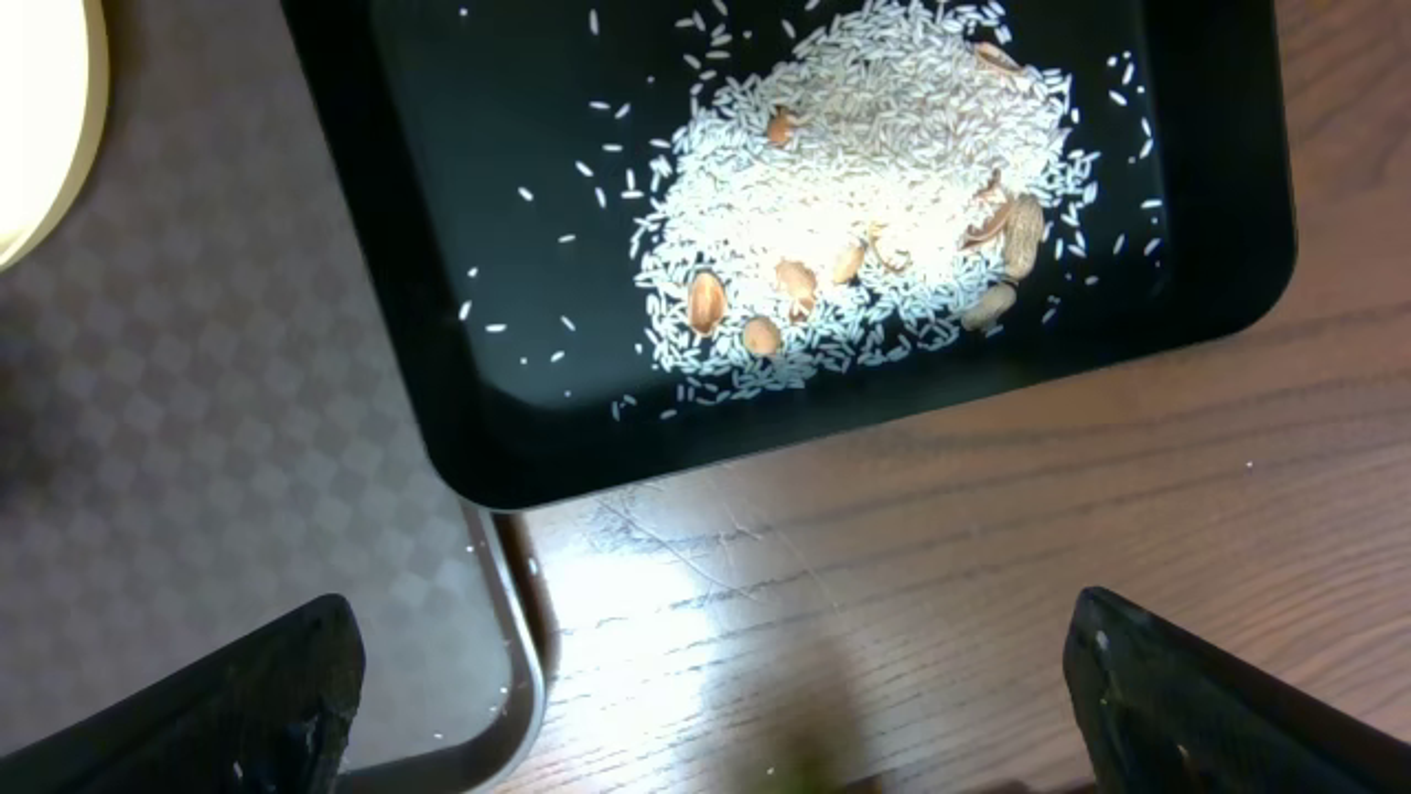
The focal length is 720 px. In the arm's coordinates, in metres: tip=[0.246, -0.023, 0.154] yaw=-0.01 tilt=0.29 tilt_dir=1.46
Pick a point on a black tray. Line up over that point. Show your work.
Black tray: at (453, 80)
Where the gripper would land: (688, 436)
Gap right in the picture ≈ -0.078 m
Gap up in the picture ≈ 0.117 m
Picture right, in the arm's axes = (cos(yaw), sin(yaw)) = (cos(-0.01), sin(-0.01)) = (1.000, -0.010)
Picture up, in the arm's axes = (-sin(yaw), cos(yaw)) = (0.010, 1.000)
Move = gap right * picture right + gap up * picture up = -0.078 * (1.000, -0.010) + 0.117 * (0.010, 1.000) = (-0.077, 0.118) m
Target = tip + move = (0.246, -0.023) + (-0.077, 0.118) = (0.169, 0.095) m
Distance to move = sqrt((-0.077)^2 + 0.118^2) = 0.141 m
Lined up before the move (within 0.02 m)? 0.141 >= 0.02, so no
